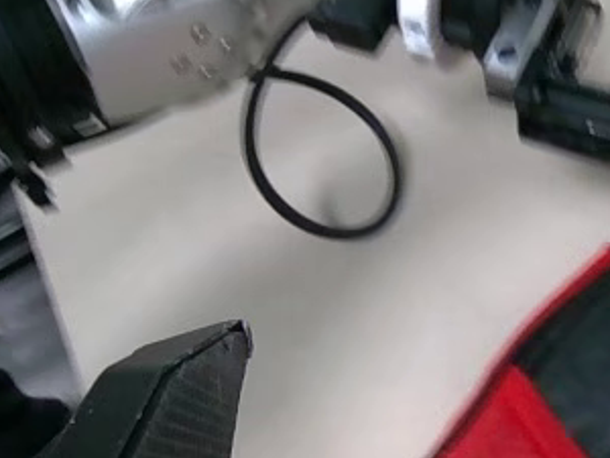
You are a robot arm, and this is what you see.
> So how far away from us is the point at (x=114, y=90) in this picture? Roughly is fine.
The camera is 27 cm from the point at (x=114, y=90).
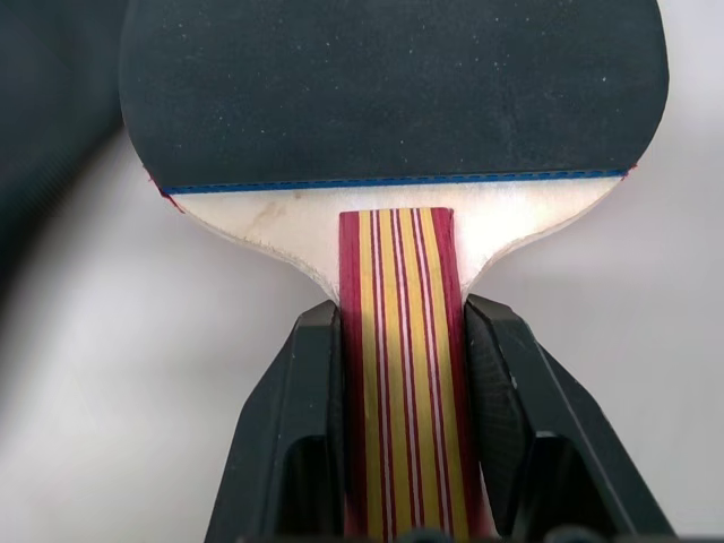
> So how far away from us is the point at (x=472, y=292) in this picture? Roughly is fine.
The camera is 13 cm from the point at (x=472, y=292).
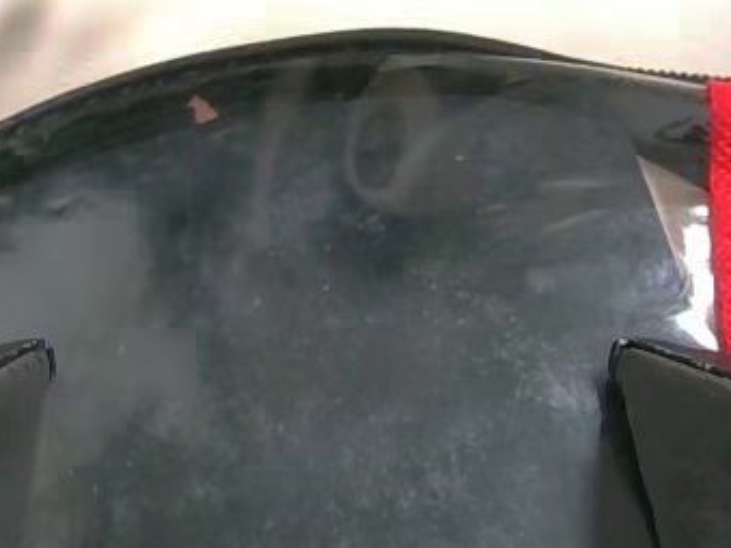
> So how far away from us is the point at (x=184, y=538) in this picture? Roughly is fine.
The camera is 10 cm from the point at (x=184, y=538).
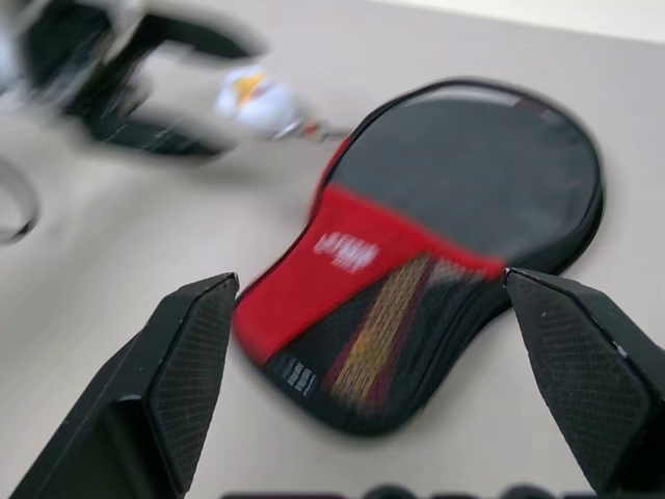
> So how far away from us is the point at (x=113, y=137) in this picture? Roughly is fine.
The camera is 24 cm from the point at (x=113, y=137).
